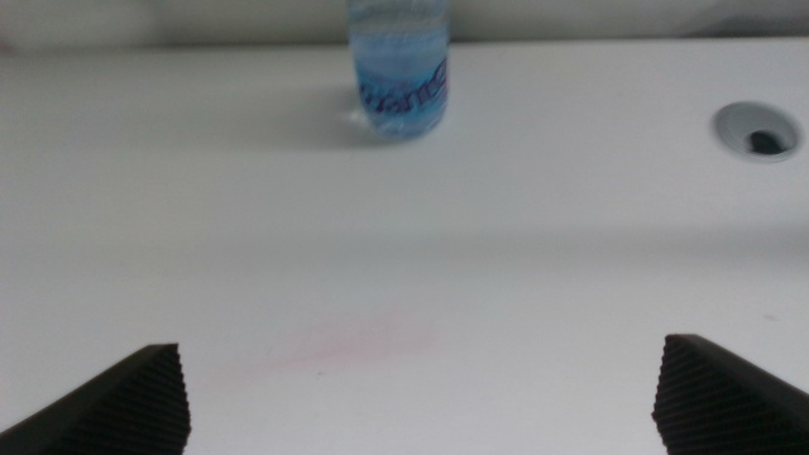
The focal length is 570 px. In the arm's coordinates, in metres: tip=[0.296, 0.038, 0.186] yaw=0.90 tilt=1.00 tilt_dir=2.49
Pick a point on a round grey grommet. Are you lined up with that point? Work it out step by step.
Round grey grommet: pixel (756, 130)
Spot straight below the gripper: below the image
Error right in the image ≈ 0.229 m
Error up in the image ≈ 0.246 m
Image right, in the arm's axes = (cos(yaw), sin(yaw)) = (cos(0.90), sin(0.90)) = (0.622, 0.783)
Image up, in the arm's axes = (-sin(yaw), cos(yaw)) = (-0.783, 0.622)
Move = error right × image right + error up × image up = 0.229 × (0.622, 0.783) + 0.246 × (-0.783, 0.622) = (-0.050, 0.332) m
Goal = tip + move = (0.296, 0.038) + (-0.050, 0.332) = (0.246, 0.370) m
Length of the move = √((-0.050)² + 0.332²) = 0.336 m
Lined up (within 0.02 m)? 0.336 ≥ 0.02, so no
